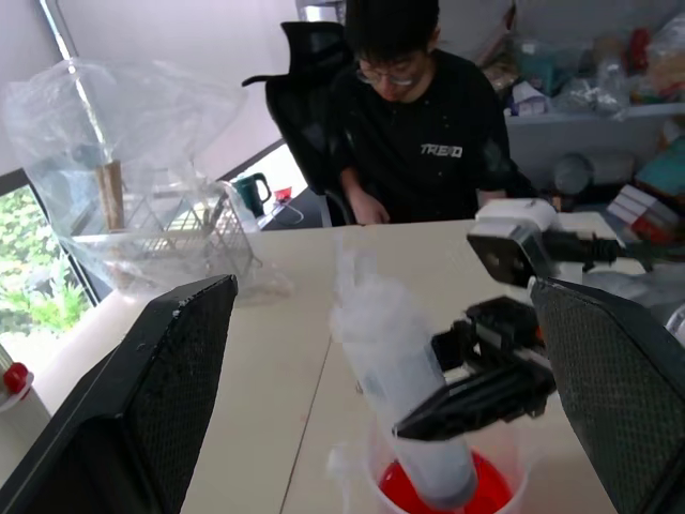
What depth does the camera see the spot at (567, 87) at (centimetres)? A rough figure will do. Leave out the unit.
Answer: 134
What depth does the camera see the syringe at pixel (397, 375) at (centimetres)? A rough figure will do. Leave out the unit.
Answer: 21
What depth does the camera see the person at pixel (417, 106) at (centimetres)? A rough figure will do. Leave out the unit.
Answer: 90
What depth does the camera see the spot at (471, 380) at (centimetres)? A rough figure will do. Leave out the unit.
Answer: 22
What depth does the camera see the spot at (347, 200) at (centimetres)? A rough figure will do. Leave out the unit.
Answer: 108
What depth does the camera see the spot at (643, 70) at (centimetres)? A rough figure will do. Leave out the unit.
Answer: 131
